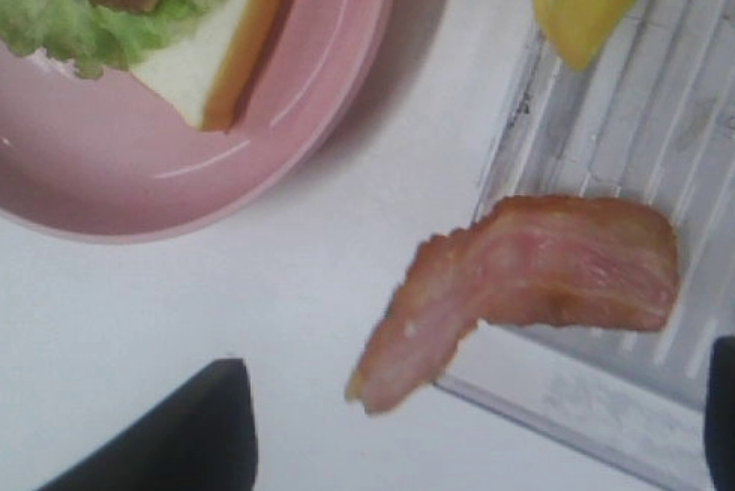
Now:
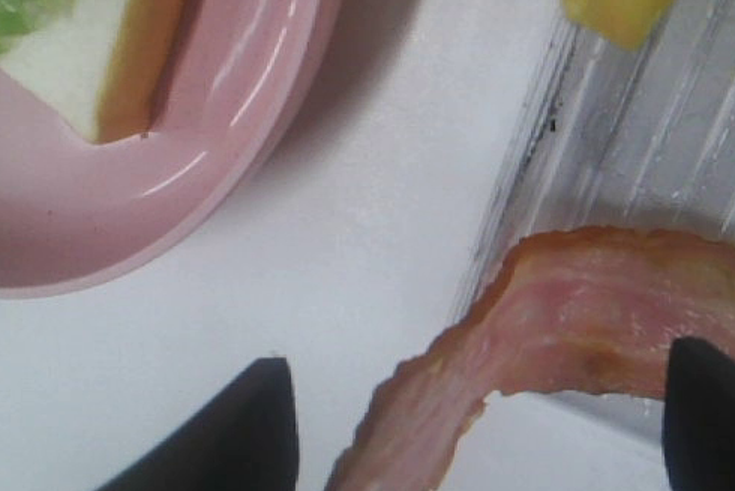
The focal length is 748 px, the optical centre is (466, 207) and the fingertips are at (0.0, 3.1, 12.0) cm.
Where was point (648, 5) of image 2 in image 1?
[589, 40]
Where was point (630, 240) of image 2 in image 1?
[580, 206]
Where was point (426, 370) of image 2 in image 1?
[446, 253]
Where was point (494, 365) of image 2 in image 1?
[484, 292]
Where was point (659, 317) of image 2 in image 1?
[602, 263]
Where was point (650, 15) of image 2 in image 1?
[590, 48]
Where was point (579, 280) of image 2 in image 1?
[545, 235]
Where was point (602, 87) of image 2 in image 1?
[560, 99]
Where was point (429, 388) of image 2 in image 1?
[448, 269]
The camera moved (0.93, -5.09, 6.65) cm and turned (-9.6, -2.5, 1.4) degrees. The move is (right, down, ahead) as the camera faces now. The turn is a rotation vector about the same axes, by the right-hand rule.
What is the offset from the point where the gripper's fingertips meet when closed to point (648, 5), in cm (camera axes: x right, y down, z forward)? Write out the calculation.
In image 1: (589, 40)
Lens distortion: small
Corrected for the turn = (589, 40) rotated by (9.6, 2.5, -1.4) degrees = (625, -104)
Parallax in y = -104 - 5 = -109 px
Pixels from centre = -104 - 207 = -311 px
Depth = (focal length * move down - pixels from centre * move ahead) / parallax = (748 * (-5.09) - (-311) * 6.65) / (-109) = (-3807.32 - (-2068.15)) / (-109) = -1739.17 / (-109) = 16.0 cm
Right of the camera = (x - centre x) * depth / focal length = (648 - 466) * 16.0 / 748 = 3.9 cm
Down from the camera = (y - centre y) * depth / focal length = (5 - 207) * 16.0 / 748 = -4.3 cm
Offset = (right, down, depth) - fingertips = (3.9, -4.3, 16.0) - (0.0, 3.1, 12.0) = (3.9, -7.4, 4.0) cm
Would closing now pinch that exact spot? no
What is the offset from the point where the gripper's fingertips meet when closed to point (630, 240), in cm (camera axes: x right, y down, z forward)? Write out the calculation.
In image 1: (580, 206)
Lens distortion: small
Corrected for the turn = (580, 206) rotated by (9.6, 2.5, -1.4) degrees = (614, 76)
Parallax in y = 76 - 240 = -164 px
Pixels from centre = 76 - 207 = -131 px
Depth = (focal length * move down - pixels from centre * move ahead) / parallax = (748 * (-5.09) - (-131) * 6.65) / (-164) = (-3807.32 - (-871.15)) / (-164) = -2936.17 / (-164) = 17.9 cm
Right of the camera = (x - centre x) * depth / focal length = (630 - 466) * 17.9 / 748 = 3.9 cm
Down from the camera = (y - centre y) * depth / focal length = (240 - 207) * 17.9 / 748 = 0.8 cm
Offset = (right, down, depth) - fingertips = (3.9, 0.8, 17.9) - (0.0, 3.1, 12.0) = (3.9, -2.3, 5.9) cm
Would closing now pinch that exact spot? no
